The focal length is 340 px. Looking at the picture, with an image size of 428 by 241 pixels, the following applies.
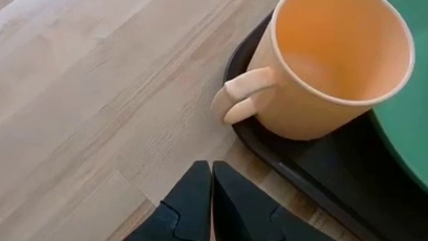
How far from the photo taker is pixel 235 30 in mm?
310

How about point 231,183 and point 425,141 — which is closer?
point 231,183

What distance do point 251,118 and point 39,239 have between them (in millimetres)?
179

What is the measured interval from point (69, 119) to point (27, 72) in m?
0.06

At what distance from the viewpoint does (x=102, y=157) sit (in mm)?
253

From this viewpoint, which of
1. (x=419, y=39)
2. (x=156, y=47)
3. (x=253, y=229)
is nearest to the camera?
(x=253, y=229)

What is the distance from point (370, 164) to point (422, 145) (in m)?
0.05

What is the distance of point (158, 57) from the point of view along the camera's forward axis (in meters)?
0.29

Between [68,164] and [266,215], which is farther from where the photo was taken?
[68,164]

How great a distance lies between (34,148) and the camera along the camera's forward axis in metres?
0.25

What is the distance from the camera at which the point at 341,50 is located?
26.3cm

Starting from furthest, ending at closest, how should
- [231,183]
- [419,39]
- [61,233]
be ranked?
[419,39], [61,233], [231,183]

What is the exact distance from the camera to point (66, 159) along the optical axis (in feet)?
0.81

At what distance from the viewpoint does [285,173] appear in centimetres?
26.0

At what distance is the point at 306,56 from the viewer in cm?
28.4

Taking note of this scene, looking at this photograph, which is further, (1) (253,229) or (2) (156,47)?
(2) (156,47)

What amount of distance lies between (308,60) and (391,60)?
72mm

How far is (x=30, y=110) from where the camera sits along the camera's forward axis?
256mm

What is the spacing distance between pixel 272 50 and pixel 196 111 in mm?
95

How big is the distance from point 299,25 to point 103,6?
0.561 feet

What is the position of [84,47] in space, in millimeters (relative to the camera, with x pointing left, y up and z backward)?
(111, 62, -282)

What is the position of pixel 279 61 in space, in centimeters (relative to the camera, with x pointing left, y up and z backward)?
(-3.7, 3.4, -19.8)

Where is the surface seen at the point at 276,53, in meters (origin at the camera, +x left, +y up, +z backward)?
(-0.035, 0.039, -0.198)
